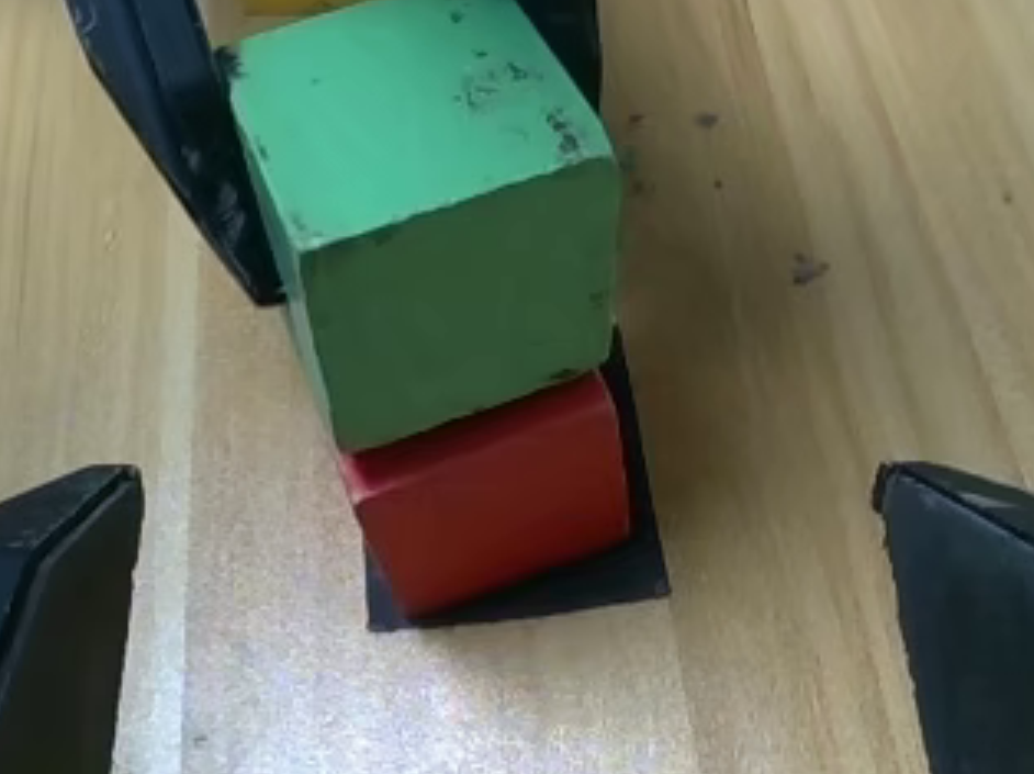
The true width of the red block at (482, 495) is 40mm.
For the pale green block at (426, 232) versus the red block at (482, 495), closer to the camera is the pale green block.
